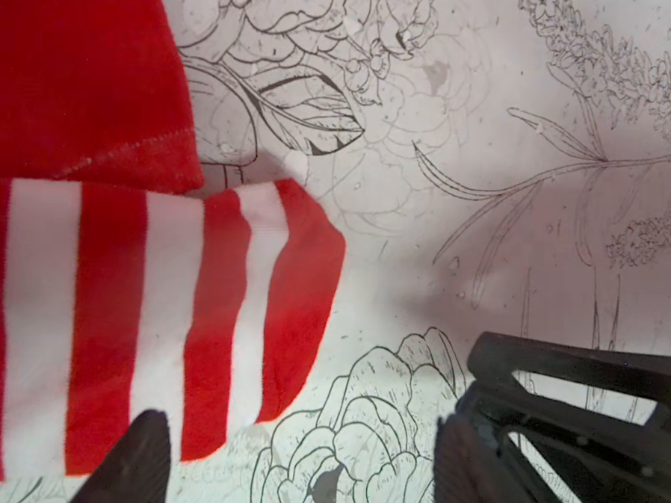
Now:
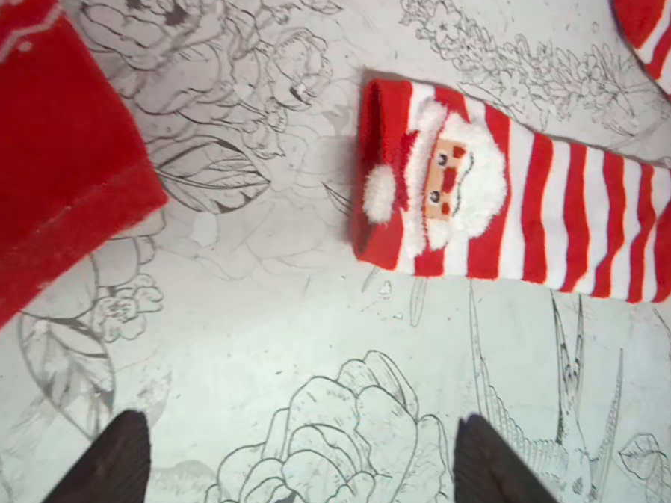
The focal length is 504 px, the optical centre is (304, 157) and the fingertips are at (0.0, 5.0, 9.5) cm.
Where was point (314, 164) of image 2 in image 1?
[408, 120]
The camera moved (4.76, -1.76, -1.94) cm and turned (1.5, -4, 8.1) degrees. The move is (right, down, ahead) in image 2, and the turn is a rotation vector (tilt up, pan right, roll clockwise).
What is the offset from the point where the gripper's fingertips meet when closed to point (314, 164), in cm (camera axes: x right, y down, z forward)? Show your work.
Same point in image 1: (408, 120)
Lens distortion: small
Without the rotation = (408, 120) rotated by (-1.5, 4, -8.1) degrees = (439, 116)
Shift in x = 439 - 314 = 125 px
Pixels from centre = 439 - 304 = 135 px
Depth = (focal length × move right - pixels from centre × move ahead) / shift = (504 × 4.76 - 135 × (-1.94)) / 125 = (2399.04 - (-261.9)) / 125 = 2660.94 / 125 = 21.3 cm
Right of the camera = (x - centre x) × depth / focal length = (314 - 304) × 21.3 / 504 = 0.4 cm
Down from the camera = (y - centre y) × depth / focal length = (164 - 157) × 21.3 / 504 = 0.3 cm
Offset = (right, down, depth) - fingertips = (0.4, 0.3, 21.3) - (0.0, 5.0, 9.5) = (0.4, -4.7, 11.8) cm
Between the fingers? no
